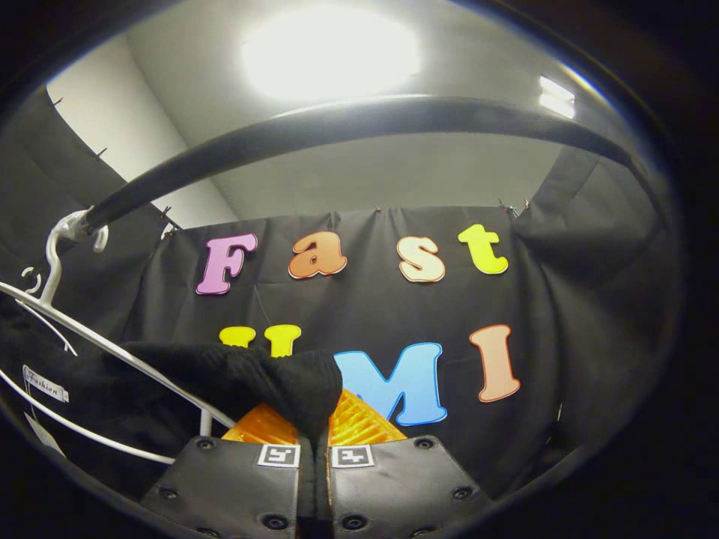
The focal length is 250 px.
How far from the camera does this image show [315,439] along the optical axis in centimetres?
7.5

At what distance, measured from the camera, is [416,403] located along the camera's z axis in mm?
558

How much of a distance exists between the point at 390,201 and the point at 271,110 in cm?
164.9

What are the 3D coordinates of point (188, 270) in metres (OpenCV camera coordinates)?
(-0.767, 0.001, 0.887)

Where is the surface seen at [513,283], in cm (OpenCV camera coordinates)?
(58.6, 5.2, 76.7)

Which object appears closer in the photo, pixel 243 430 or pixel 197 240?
pixel 243 430

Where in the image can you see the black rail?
(319, 126)

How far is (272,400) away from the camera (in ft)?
0.310

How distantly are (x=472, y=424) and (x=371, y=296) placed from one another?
1.909ft

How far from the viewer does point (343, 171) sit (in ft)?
7.354

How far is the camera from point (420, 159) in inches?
83.12

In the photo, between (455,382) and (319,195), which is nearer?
(455,382)

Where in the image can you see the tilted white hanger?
[77,326]

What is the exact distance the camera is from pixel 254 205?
248.3 cm

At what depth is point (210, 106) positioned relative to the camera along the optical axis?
129.3cm

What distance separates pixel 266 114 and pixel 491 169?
7.425 ft

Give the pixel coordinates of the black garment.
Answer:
(252, 379)

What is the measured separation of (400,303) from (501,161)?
7.761ft

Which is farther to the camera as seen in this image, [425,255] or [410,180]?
[410,180]

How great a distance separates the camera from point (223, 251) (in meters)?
0.947
